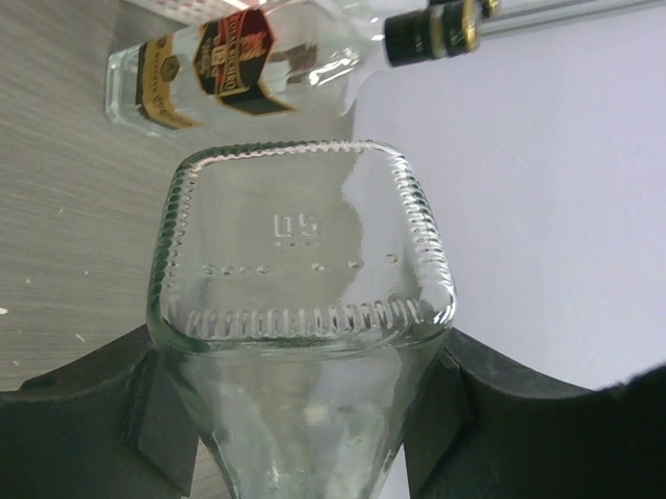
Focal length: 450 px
Estimate the distance from the camera to the spot at x=326, y=284. In m, please. Tell me briefly.
Close to 0.078 metres.
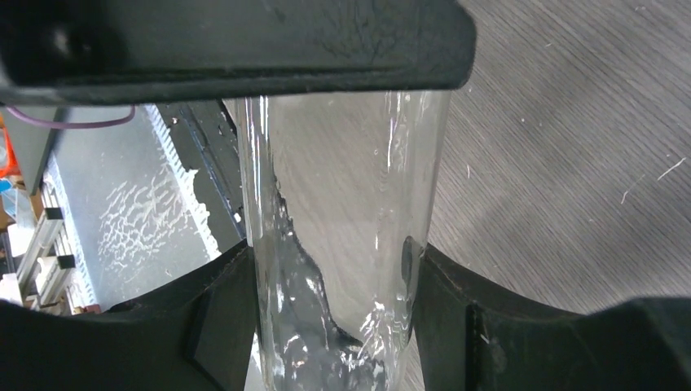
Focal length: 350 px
Estimate the distance from the camera to the spot at x=452, y=375. In m, please. Tell me briefly.
Close to 0.087 metres.
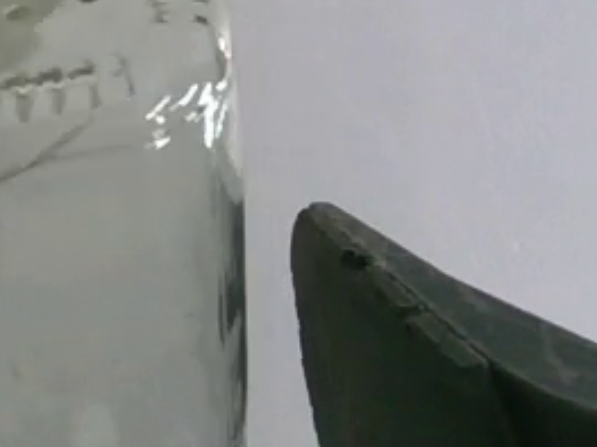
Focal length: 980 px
Estimate the distance from the camera to the spot at x=282, y=436. In m, please. Tell me briefly.
Close to 0.726 metres.
